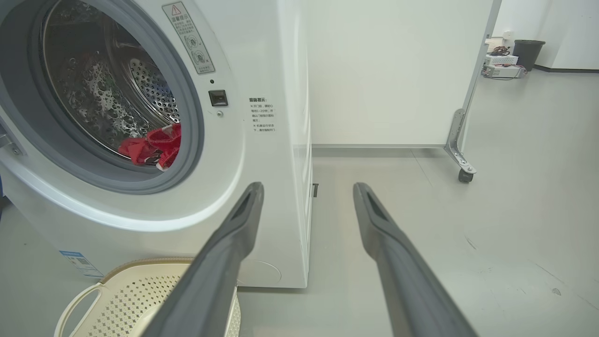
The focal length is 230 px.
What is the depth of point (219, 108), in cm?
29.3
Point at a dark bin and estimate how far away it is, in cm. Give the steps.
Pixel: (529, 53)
Endpoints: (514, 46), (537, 57)
Apparent size = √((537 - 514)² + (57 - 46)²) = 25 px
Real size ≈ 23.8 cm
Depth = focal length · real size / apparent size = 230 · 23.8 / 25 = 219.0 cm
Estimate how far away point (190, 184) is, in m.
0.371
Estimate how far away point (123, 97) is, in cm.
57.2
